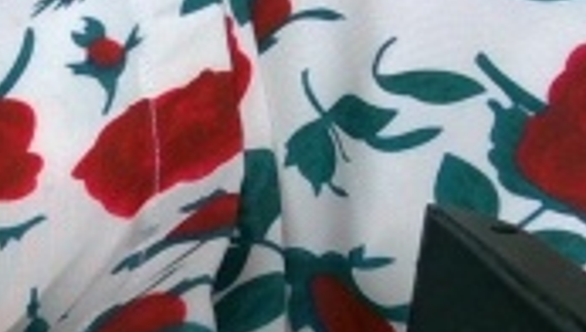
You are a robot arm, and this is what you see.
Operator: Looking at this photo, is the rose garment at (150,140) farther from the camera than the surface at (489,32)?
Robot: no
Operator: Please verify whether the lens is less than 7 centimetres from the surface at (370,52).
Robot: no
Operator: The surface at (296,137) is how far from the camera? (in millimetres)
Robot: 123 millimetres
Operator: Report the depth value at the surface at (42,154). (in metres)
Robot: 0.119 metres
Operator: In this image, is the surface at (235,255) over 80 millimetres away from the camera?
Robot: yes
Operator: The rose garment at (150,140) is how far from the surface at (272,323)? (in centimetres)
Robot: 3.7 centimetres
